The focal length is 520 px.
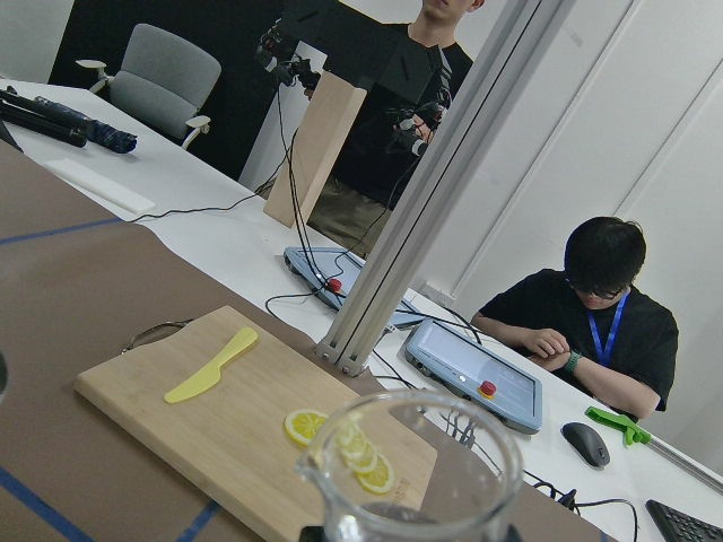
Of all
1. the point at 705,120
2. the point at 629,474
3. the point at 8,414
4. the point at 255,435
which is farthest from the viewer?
the point at 705,120

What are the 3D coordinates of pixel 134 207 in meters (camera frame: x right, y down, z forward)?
(-0.462, -0.126, 1.059)

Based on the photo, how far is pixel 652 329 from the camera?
149.2cm

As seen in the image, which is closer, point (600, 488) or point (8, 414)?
point (8, 414)

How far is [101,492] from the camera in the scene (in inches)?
16.00

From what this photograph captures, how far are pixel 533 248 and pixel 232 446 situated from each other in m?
2.201

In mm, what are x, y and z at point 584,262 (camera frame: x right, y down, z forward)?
(611, -19, 1441)

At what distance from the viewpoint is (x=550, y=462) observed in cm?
95.5

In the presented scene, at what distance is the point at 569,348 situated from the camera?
5.004 ft

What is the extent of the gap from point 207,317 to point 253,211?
0.755 metres

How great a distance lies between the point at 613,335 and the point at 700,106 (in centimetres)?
125.3

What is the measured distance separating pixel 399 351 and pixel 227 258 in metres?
0.399

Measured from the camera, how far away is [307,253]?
119.2cm

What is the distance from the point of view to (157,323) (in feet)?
2.024

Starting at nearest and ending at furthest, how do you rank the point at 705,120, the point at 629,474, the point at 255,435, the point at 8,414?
the point at 8,414 < the point at 255,435 < the point at 629,474 < the point at 705,120

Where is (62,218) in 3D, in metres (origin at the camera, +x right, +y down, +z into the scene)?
(-0.414, -0.070, 0.720)

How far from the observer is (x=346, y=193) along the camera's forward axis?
5.516ft

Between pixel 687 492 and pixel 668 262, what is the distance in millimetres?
1461

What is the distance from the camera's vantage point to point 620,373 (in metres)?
1.464

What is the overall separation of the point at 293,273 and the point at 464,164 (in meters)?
0.629

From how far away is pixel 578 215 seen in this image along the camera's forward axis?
2370mm

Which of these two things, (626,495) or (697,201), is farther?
(697,201)

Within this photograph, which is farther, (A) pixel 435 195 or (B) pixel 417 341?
(B) pixel 417 341
